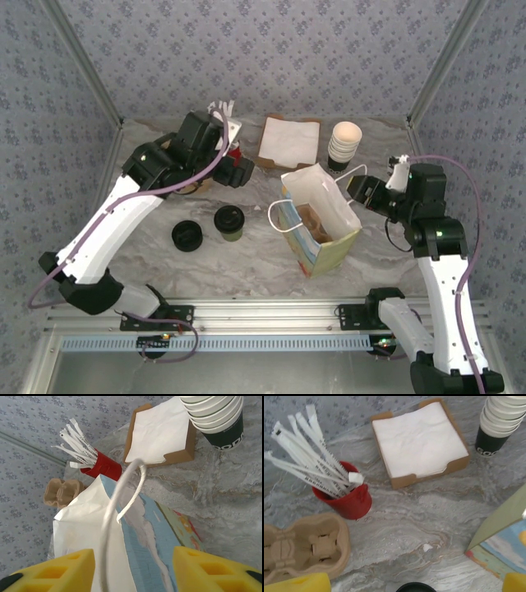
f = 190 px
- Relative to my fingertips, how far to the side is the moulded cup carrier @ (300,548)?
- The sideways correction needed to align the end effector with the moulded cup carrier @ (300,548) is 0.202 m left.
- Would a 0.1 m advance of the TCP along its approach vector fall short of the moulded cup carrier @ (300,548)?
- yep
